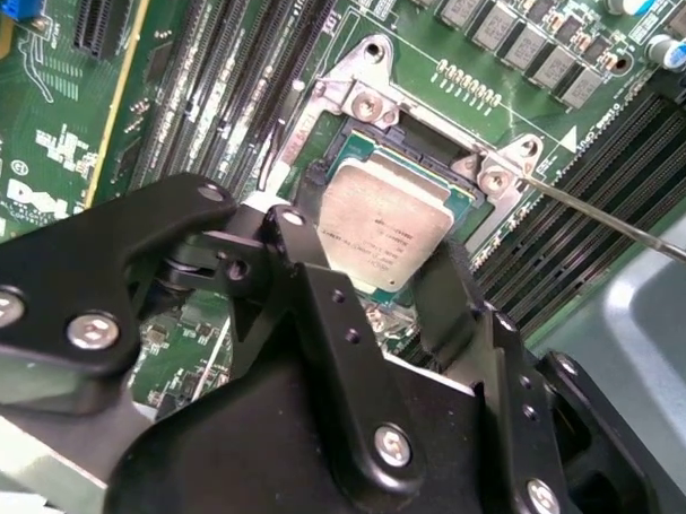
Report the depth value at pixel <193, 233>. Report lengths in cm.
9.7 cm from the camera.
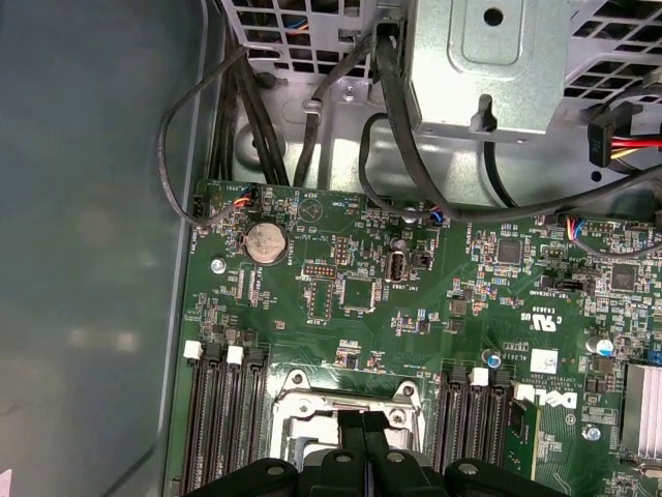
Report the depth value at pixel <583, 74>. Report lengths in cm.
18.9 cm from the camera.
